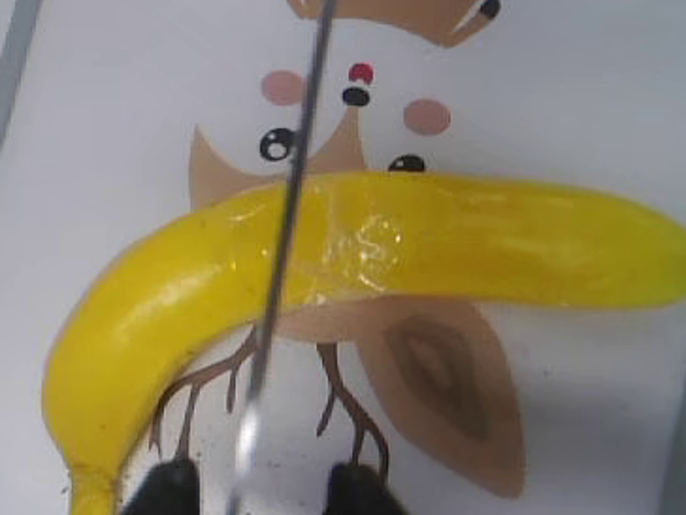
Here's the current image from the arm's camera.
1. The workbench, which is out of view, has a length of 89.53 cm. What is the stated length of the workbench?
The stated length of the workbench is 89.53 cm.
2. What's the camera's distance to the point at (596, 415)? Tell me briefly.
The estimated depth of the point at (596, 415) from the camera is 26.7 centimetres.
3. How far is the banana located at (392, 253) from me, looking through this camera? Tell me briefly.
In camera coordinates, the banana located at (392, 253) has a depth of 24.5 centimetres.
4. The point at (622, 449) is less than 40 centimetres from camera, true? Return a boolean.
True
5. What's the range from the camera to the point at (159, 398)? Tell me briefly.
Relative to the camera, the point at (159, 398) sits at a depth of 25.8 centimetres.
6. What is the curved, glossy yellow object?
A banana, possibly artificial
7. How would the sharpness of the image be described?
Somewhat soft and grainy
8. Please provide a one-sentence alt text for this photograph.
A yellow banana lies on a white surface printed with a cartoon deer, with a thin dark rod crossing in front of it.
